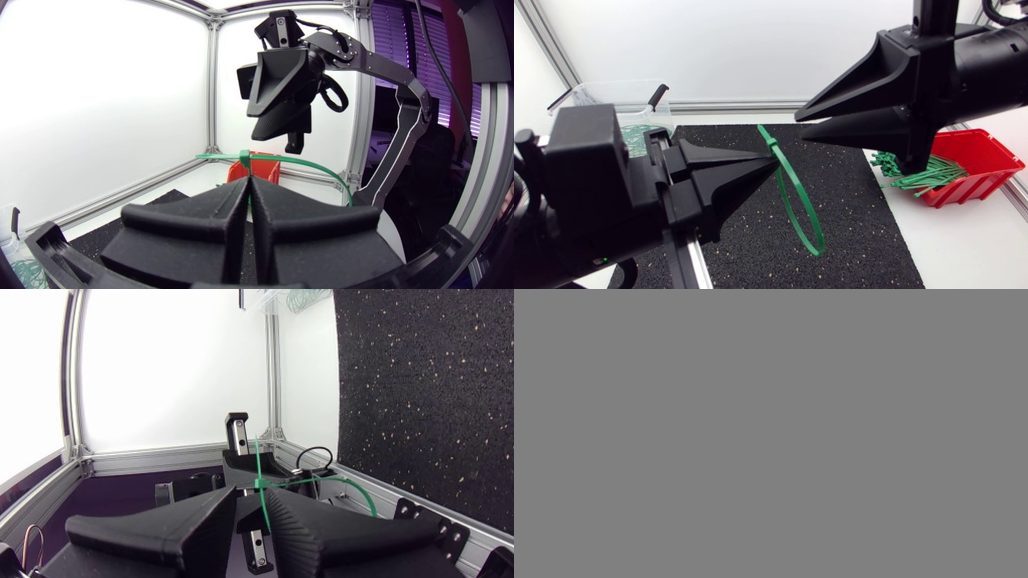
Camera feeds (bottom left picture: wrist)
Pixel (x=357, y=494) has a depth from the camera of 459mm.
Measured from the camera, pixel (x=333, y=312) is 507mm away.
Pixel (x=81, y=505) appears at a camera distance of 2085mm.
